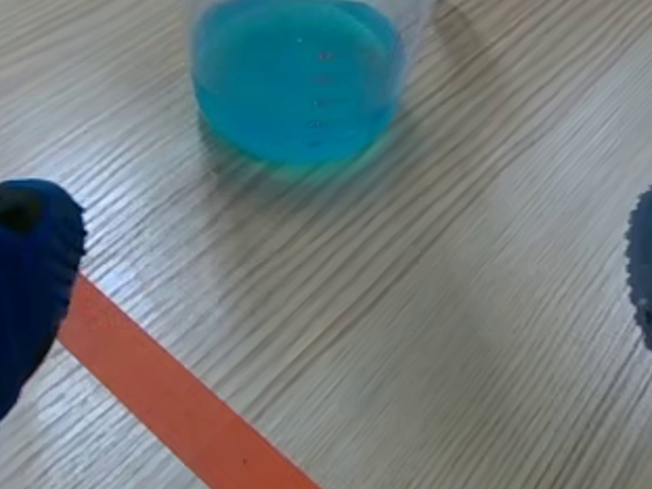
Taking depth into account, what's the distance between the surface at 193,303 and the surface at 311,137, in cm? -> Around 6.8 cm.
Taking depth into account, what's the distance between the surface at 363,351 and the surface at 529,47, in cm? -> Around 16.3 cm.
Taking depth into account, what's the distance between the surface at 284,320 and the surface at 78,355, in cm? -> Around 6.1 cm.
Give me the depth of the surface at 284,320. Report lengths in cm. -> 25.3 cm, roughly.
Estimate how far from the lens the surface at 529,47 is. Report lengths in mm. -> 341 mm or so.
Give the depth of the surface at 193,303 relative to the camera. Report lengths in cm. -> Close to 25.3 cm.
